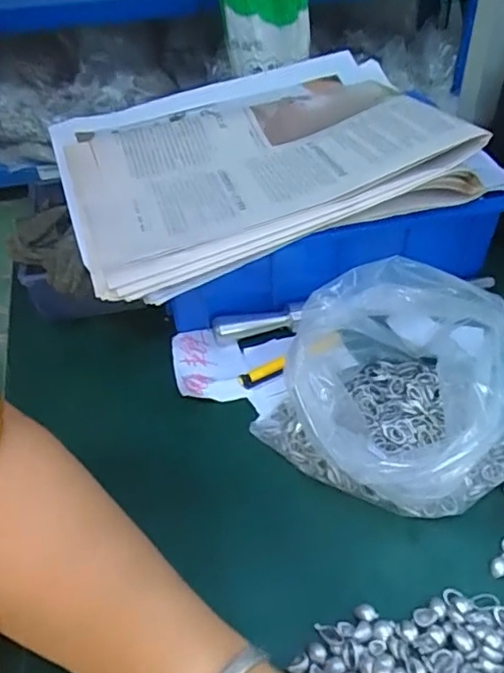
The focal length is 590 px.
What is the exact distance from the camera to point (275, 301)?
0.475 metres

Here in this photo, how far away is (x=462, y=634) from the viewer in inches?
12.06

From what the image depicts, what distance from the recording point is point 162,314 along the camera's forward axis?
50.1 centimetres

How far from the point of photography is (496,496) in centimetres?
36.6

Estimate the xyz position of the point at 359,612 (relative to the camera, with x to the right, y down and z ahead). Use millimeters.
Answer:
(59, 152, 319)

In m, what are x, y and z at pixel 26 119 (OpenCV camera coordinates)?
(-0.962, -0.925, 2.578)

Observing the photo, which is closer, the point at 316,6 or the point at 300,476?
the point at 300,476

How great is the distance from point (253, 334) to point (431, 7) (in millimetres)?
1607

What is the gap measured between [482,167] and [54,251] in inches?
13.12

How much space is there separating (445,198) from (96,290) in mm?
252

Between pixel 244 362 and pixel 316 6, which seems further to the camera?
pixel 316 6

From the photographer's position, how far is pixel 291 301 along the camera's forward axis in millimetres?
477

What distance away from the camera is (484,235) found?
47.7cm

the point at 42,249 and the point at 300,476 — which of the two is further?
the point at 42,249

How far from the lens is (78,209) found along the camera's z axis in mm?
479

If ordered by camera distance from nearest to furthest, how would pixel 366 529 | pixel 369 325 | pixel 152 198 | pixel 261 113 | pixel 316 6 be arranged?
pixel 366 529 < pixel 369 325 < pixel 152 198 < pixel 261 113 < pixel 316 6

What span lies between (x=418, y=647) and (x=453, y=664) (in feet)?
0.060

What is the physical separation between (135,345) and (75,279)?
7.1 cm

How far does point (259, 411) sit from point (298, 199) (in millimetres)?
154

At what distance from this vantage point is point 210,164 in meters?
0.486

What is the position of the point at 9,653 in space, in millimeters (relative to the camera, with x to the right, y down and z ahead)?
(-131, 171, 319)

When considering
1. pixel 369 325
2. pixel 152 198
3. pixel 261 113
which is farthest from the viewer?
pixel 261 113

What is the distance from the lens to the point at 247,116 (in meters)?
0.519
